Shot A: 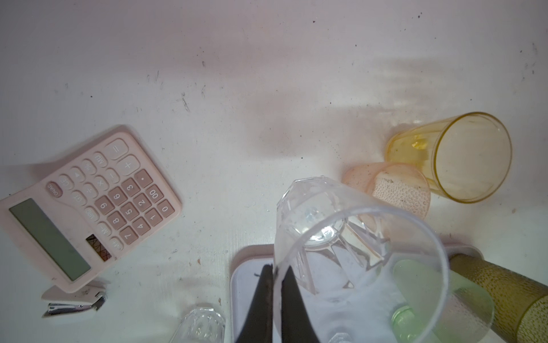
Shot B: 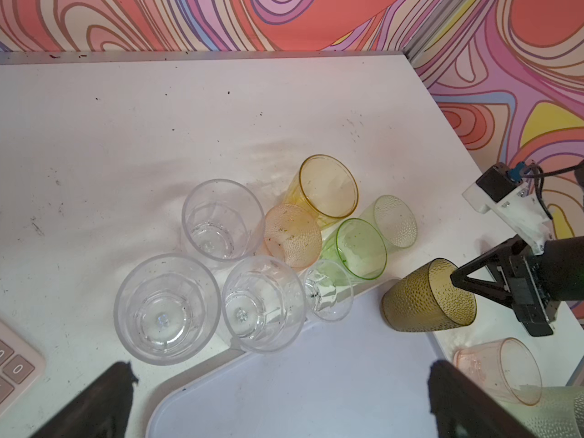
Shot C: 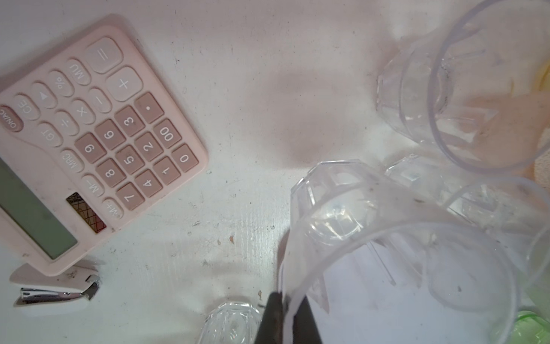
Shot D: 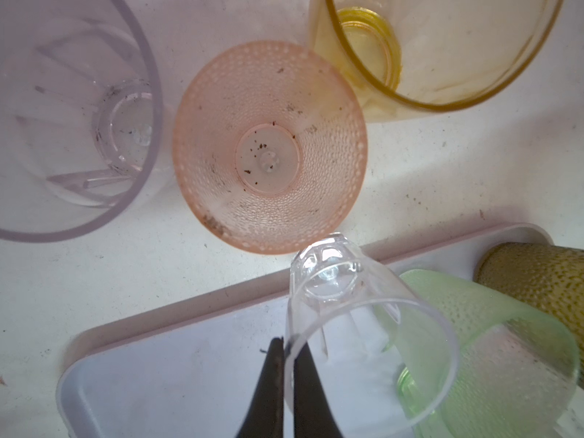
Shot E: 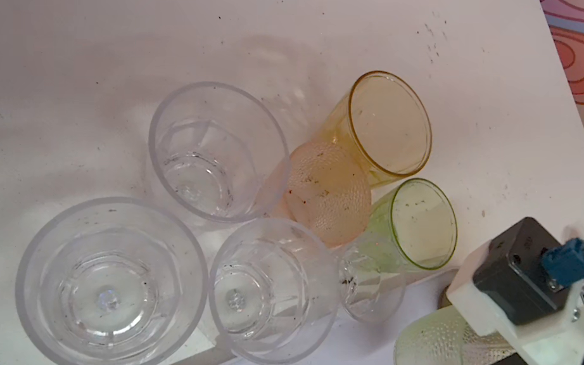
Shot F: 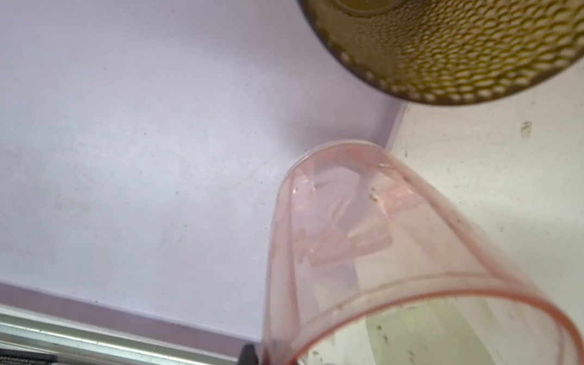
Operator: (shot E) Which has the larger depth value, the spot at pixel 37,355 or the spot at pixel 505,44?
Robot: the spot at pixel 505,44
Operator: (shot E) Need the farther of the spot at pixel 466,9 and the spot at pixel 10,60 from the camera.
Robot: the spot at pixel 466,9
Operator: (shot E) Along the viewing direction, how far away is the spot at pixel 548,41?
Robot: 658 mm
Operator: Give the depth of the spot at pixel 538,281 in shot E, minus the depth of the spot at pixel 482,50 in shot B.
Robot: -534 mm
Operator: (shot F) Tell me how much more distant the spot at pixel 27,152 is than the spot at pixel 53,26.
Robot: 26 mm
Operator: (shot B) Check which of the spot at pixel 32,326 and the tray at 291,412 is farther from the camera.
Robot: the tray at 291,412
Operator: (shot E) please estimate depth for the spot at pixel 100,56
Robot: 350 mm
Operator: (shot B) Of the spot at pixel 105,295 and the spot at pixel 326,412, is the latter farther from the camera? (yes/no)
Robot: yes
